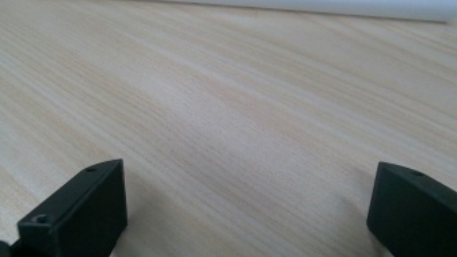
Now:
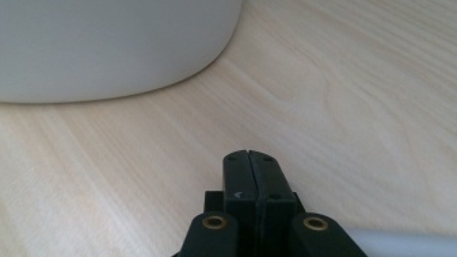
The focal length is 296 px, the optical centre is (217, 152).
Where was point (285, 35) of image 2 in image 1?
out of view
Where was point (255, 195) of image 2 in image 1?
on the gripper
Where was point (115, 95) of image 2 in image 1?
out of view
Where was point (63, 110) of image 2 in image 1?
out of view
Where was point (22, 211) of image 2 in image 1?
out of view
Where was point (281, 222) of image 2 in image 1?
on the gripper
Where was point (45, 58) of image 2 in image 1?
out of view
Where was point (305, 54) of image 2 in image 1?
out of view
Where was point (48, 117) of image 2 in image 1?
out of view
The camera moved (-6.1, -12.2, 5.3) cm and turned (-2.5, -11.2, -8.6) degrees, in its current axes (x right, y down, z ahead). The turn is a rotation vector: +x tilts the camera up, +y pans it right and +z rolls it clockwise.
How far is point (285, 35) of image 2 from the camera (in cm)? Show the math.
Match in image 1: out of view, so can't triangulate
Depth ≈ 15.6 cm
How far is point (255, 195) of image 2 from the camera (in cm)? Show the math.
Match in image 1: it moves with the camera, so can't triangulate
Depth ≈ 7.7 cm
